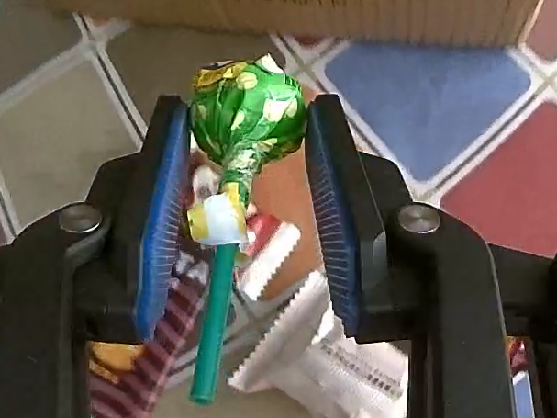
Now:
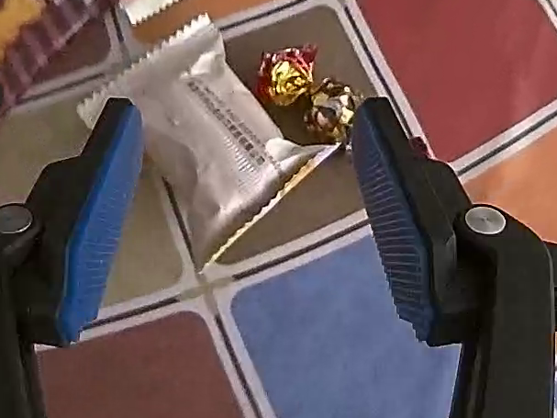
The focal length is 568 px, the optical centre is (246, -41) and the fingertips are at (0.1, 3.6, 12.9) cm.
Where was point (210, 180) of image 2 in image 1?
out of view
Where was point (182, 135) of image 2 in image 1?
[329, 393]
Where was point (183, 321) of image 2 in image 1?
out of view
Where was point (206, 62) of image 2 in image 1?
[329, 320]
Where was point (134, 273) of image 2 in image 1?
out of view
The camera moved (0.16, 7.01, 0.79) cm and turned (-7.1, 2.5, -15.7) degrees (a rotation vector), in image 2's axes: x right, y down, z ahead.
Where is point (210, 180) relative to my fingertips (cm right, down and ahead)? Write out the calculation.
Match in image 1: out of view, so can't triangulate
Depth by eye ≈ 13.6 cm
Right of the camera ≈ -0.9 cm
Down from the camera ≈ 5.6 cm
From the fingertips = (right, down, depth) - fingertips = (-0.9, 5.6, 13.6) - (0.1, 3.6, 12.9) = (-1.0, 2.0, 0.7) cm
Between the fingers? no
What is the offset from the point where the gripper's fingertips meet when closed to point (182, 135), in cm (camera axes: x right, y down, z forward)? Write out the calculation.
Match in image 1: (329, 393)
Lens distortion: too large to triangulate
Depth by eye ≈ 14.4 cm
Right of the camera ≈ -1.7 cm
Down from the camera ≈ 4.7 cm
From the fingertips = (right, down, depth) - fingertips = (-1.7, 4.7, 14.4) - (0.1, 3.6, 12.9) = (-1.8, 1.1, 1.5) cm
Between the fingers? maybe
